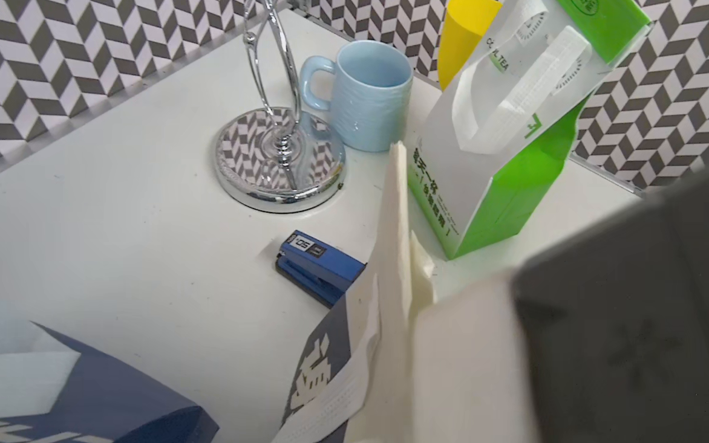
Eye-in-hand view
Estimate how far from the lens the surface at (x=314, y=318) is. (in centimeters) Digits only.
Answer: 38.8
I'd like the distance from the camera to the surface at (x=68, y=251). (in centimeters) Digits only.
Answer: 40.8
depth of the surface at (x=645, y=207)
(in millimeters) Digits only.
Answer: 54
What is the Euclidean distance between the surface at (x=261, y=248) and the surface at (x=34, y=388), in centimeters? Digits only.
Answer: 25.4
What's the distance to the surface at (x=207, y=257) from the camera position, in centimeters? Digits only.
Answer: 41.9
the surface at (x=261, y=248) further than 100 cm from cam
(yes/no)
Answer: No.
